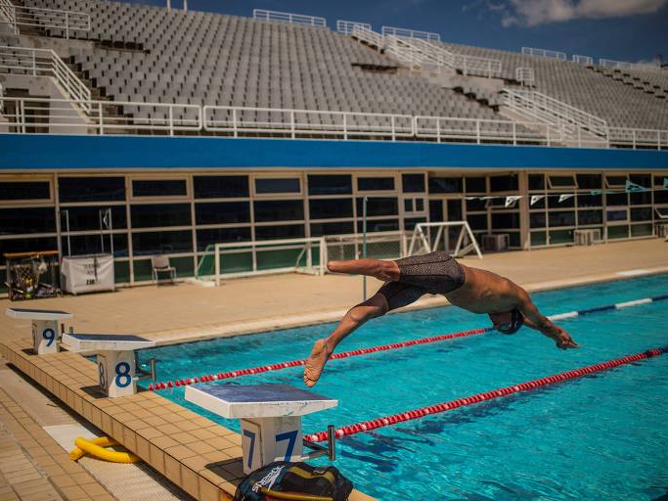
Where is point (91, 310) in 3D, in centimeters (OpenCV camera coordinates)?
(-411, 102, 1070)

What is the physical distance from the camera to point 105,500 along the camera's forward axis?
364cm

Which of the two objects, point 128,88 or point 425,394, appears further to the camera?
point 128,88

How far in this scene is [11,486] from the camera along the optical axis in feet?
12.1

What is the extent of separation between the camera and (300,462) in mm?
3286

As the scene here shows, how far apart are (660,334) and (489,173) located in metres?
12.9

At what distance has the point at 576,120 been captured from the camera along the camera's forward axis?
2292 cm

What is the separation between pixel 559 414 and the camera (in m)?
5.68

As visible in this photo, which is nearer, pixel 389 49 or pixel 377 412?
pixel 377 412

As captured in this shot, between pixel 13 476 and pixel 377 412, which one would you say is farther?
pixel 377 412

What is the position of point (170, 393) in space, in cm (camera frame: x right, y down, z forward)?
(-170, 149, 659)

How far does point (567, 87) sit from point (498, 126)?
9.61 meters

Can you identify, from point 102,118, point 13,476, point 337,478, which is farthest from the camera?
point 102,118

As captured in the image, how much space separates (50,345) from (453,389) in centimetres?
440

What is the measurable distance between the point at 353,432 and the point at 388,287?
4.69 ft

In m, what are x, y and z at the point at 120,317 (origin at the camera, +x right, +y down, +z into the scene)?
(-3.33, 1.05, 9.87)

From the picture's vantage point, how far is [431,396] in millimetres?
6349

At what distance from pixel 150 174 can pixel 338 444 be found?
10.4 metres

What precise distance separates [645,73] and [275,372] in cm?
3523

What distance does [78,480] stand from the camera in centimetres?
391

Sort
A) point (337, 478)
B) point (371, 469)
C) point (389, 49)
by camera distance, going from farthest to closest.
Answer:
point (389, 49)
point (371, 469)
point (337, 478)

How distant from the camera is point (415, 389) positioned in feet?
21.7

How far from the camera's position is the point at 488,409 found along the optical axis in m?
5.83
